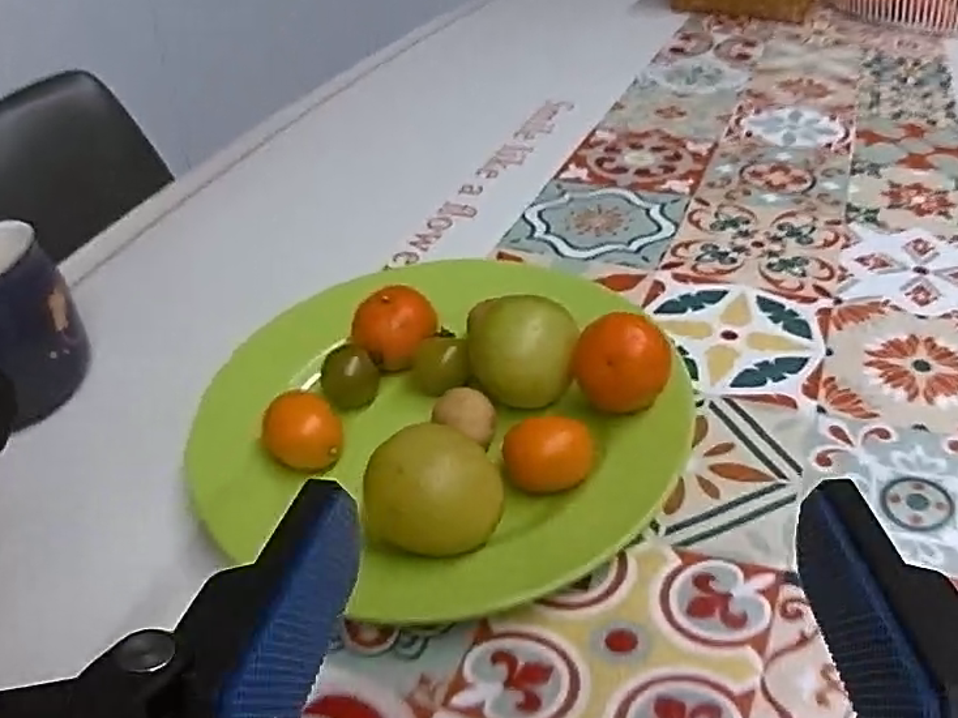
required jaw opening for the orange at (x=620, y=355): 4 cm
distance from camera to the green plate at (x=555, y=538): 28 cm
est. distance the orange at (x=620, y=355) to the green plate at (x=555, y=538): 8 cm
